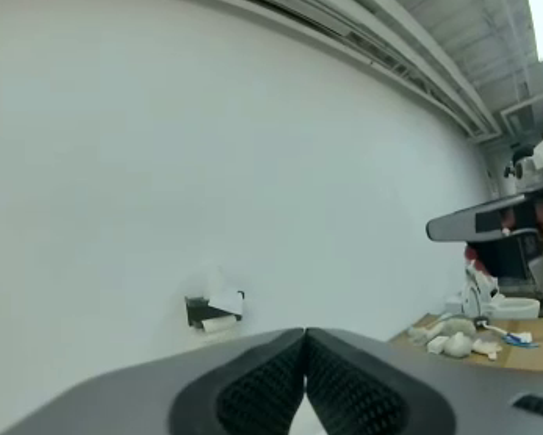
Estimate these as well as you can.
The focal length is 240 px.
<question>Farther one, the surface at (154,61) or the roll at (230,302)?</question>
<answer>surface at (154,61)</answer>
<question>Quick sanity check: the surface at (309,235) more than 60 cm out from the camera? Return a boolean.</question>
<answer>true</answer>
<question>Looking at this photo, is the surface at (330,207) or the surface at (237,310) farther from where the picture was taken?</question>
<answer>surface at (330,207)</answer>
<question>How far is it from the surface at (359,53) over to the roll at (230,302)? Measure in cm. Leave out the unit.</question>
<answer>158.6</answer>
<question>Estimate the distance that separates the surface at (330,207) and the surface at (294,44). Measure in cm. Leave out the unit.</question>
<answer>95.8</answer>
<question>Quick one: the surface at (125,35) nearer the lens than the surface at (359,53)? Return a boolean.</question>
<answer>true</answer>
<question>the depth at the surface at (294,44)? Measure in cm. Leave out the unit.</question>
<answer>115.9</answer>
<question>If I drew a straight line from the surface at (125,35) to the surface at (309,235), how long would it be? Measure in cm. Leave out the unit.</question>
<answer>109.2</answer>
